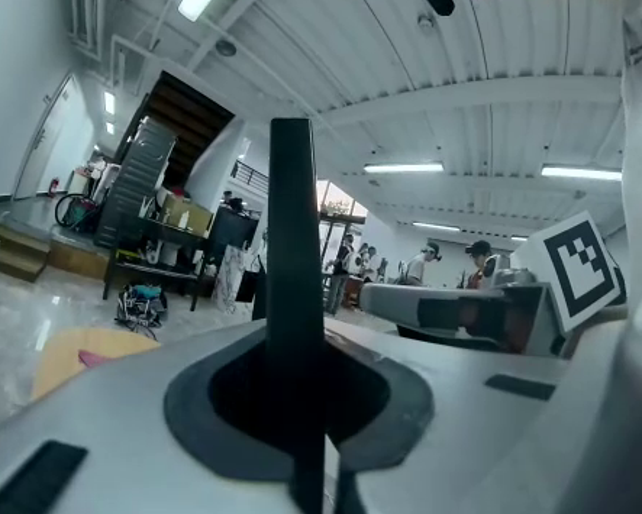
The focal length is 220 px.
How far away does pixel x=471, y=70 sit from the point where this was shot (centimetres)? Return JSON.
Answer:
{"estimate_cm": 132}
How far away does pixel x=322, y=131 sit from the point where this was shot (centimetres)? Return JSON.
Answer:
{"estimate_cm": 295}
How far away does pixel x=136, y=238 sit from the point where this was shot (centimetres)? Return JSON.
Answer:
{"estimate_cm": 217}
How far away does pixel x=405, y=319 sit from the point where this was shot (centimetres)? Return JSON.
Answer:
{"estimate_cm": 15}
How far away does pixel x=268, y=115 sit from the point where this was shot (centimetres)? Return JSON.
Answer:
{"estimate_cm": 274}
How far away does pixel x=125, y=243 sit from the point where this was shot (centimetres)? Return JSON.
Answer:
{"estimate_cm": 204}
